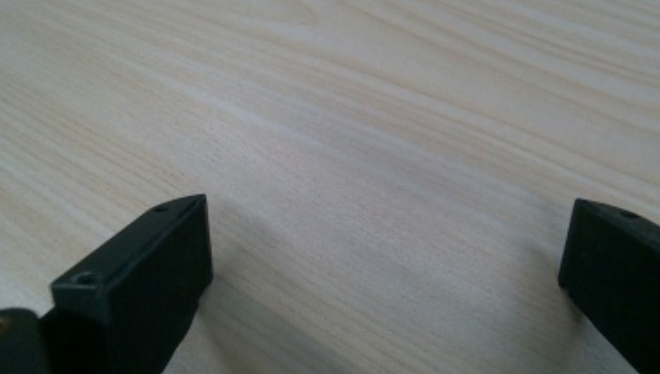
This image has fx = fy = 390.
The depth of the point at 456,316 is 9 cm.
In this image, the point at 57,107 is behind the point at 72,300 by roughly 8 cm.
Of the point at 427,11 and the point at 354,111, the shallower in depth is the point at 354,111.
